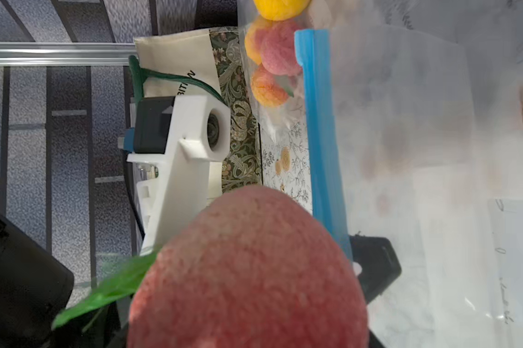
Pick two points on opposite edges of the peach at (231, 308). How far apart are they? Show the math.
True size ≈ 6.0 cm
Edges: (131, 308), (365, 308)
Apparent size = 365 − 131 = 234 px
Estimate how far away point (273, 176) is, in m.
0.573
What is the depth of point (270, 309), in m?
0.072
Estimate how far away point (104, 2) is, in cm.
60.6
